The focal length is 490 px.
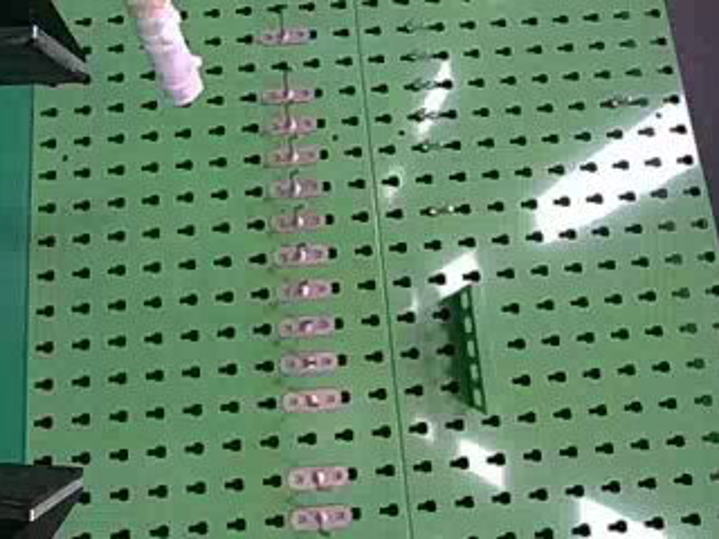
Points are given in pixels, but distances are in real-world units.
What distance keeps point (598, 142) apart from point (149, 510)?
2.708ft

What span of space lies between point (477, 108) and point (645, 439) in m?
0.525

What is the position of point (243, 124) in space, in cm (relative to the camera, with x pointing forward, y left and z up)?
(71.6, 17.4, 21.7)

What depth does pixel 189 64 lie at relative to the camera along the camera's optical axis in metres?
0.446

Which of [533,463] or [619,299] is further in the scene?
[619,299]

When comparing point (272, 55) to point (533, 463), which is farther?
point (272, 55)

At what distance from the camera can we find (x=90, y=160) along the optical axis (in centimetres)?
68.8

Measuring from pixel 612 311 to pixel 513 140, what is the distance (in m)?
0.289

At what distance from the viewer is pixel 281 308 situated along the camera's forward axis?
671 mm

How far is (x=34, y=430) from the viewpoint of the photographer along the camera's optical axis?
61.6 centimetres

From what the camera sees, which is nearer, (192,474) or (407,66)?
(192,474)

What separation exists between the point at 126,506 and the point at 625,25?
3.361 ft

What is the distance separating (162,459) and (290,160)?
450mm

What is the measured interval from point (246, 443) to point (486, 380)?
0.322 m

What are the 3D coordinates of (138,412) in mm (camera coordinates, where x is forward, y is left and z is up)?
(630, 298, -192)

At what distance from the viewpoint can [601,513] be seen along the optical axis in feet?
2.153

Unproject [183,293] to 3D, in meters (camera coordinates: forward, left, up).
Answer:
(0.664, 0.247, -0.033)

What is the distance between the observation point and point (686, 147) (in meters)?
0.764

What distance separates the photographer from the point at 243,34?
0.743m

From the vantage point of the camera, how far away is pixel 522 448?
0.663 metres

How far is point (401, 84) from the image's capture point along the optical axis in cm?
74.8
